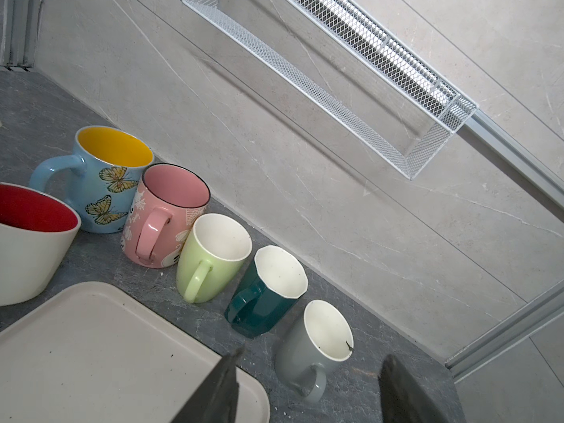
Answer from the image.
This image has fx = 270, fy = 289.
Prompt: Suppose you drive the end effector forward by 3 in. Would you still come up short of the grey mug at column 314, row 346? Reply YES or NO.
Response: YES

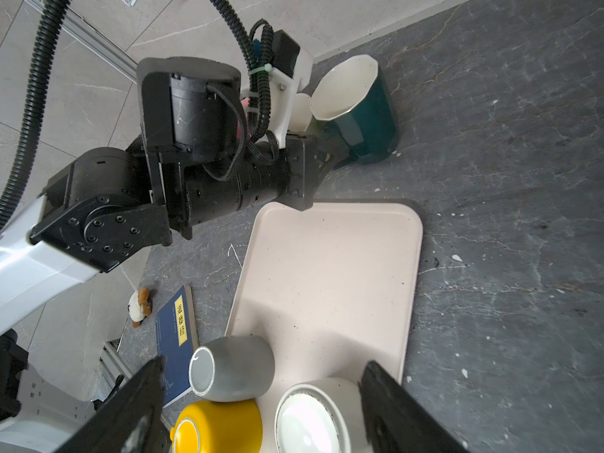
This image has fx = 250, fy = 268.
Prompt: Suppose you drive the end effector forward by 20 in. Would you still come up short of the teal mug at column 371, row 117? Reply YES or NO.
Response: NO

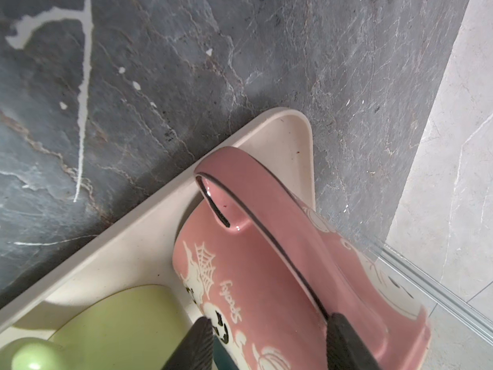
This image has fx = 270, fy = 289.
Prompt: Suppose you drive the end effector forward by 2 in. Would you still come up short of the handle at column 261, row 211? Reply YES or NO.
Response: NO

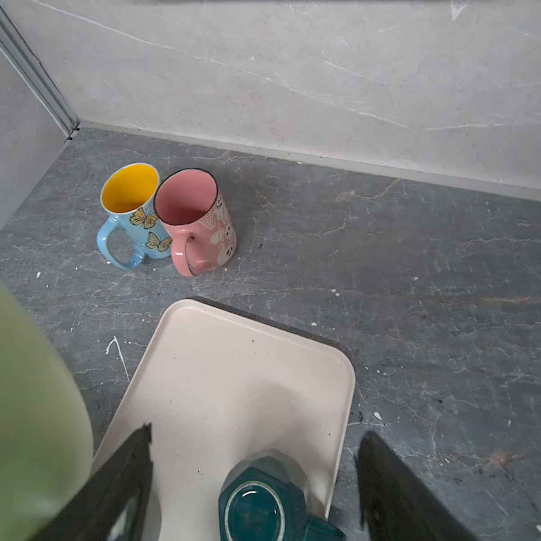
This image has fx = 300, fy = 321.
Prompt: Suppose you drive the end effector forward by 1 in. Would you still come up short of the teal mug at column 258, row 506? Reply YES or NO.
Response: YES

